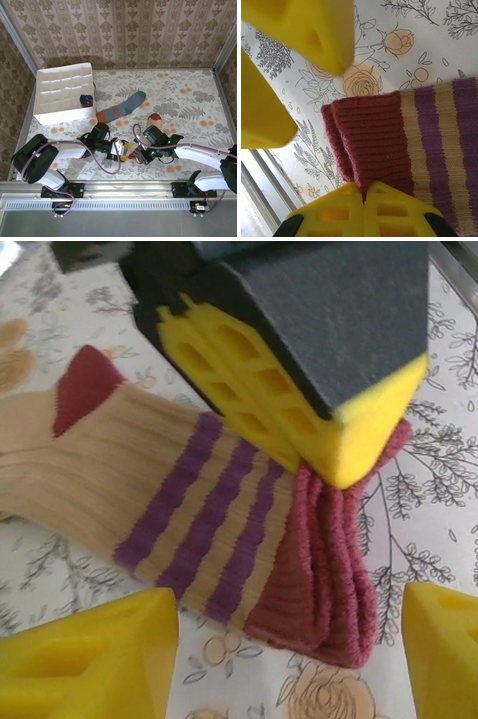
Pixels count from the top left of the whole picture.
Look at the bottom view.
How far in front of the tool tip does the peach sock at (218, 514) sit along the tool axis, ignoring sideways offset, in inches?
2.8 in

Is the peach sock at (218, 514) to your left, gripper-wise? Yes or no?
Yes

